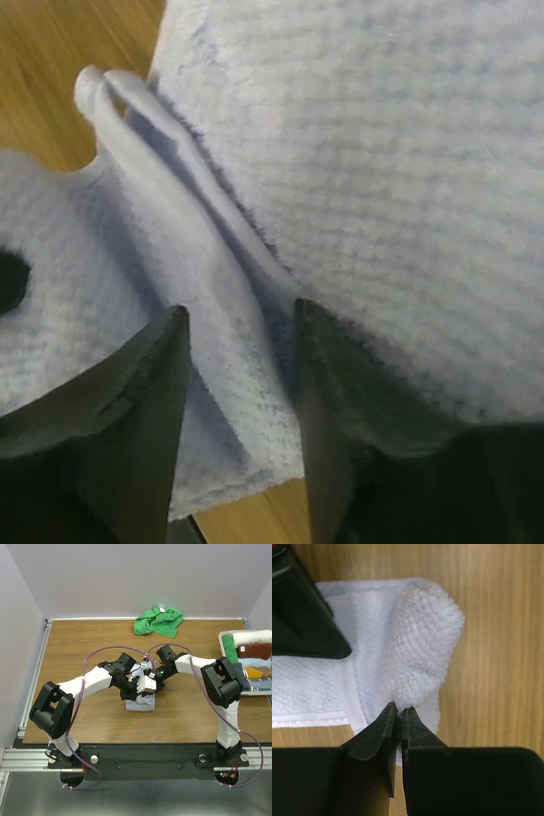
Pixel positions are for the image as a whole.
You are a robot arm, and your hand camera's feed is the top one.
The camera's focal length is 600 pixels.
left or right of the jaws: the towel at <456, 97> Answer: For the towel at <456, 97>, it's right.
